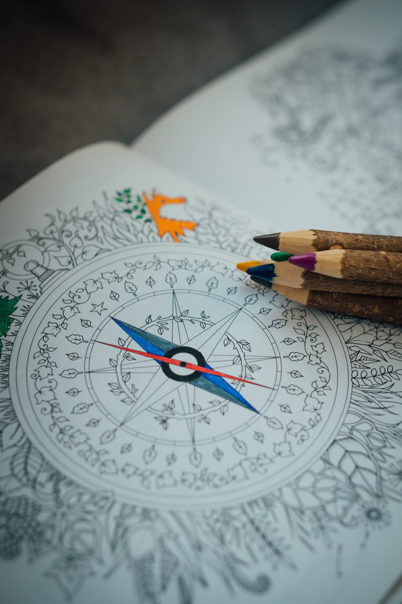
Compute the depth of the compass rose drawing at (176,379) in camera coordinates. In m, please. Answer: 0.259
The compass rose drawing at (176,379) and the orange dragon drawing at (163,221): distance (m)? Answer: 0.098
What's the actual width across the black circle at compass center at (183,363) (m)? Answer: 0.020
